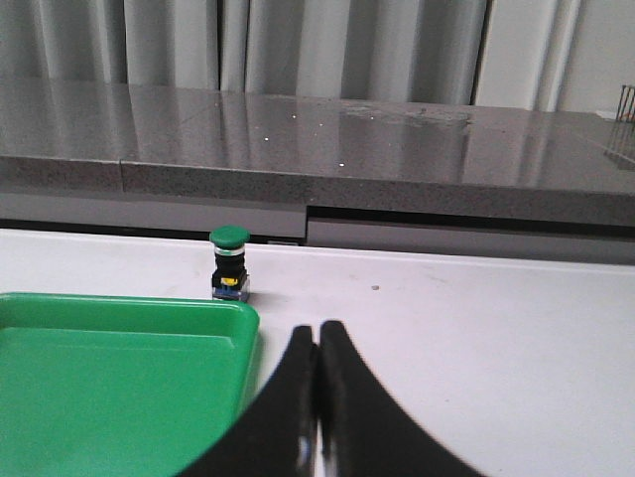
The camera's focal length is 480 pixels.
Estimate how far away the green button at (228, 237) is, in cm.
45.6
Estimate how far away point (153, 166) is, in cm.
59.6
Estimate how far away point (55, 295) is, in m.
0.453
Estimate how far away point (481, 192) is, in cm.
58.6
